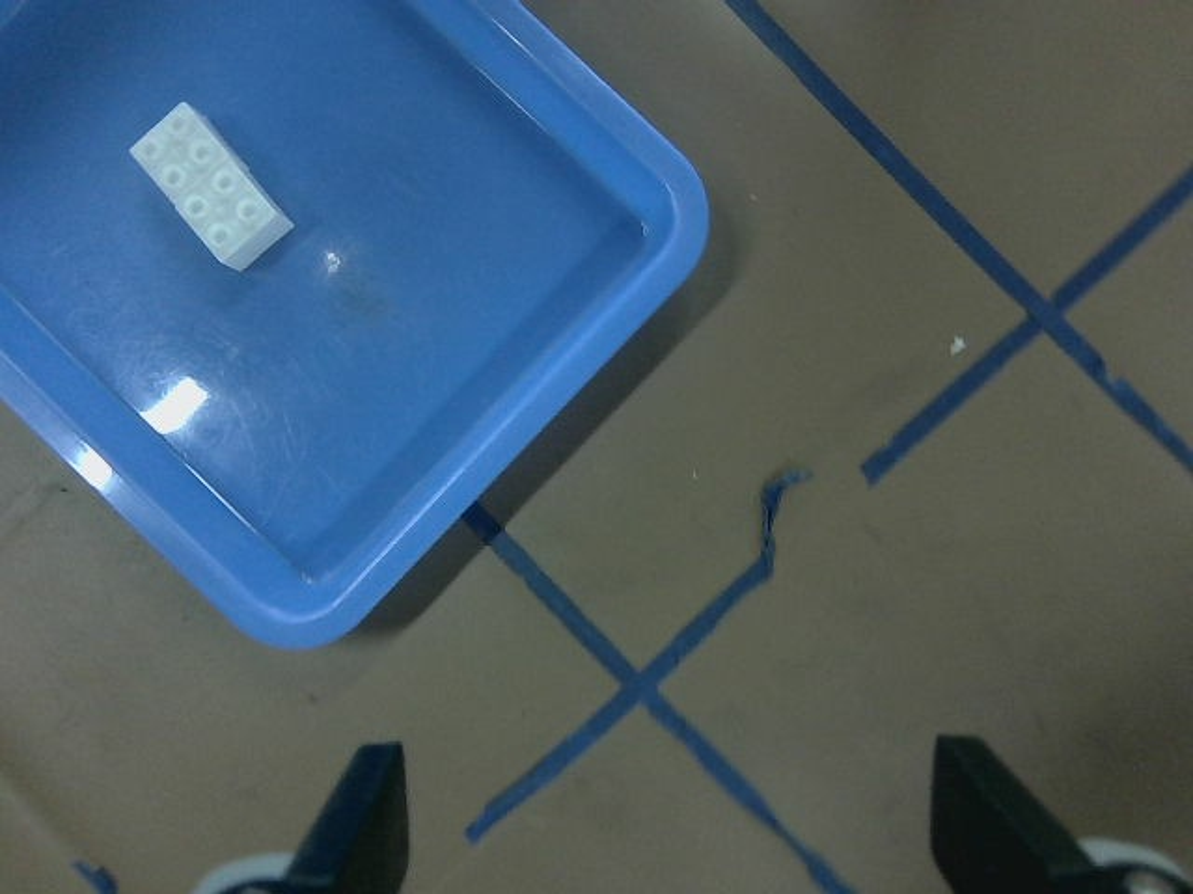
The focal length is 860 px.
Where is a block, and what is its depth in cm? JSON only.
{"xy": [189, 159], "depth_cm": 36.5}
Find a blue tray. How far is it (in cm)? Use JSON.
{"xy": [291, 419], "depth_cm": 38.3}
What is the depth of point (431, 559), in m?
0.380
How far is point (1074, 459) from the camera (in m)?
0.370
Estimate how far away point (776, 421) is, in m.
0.375
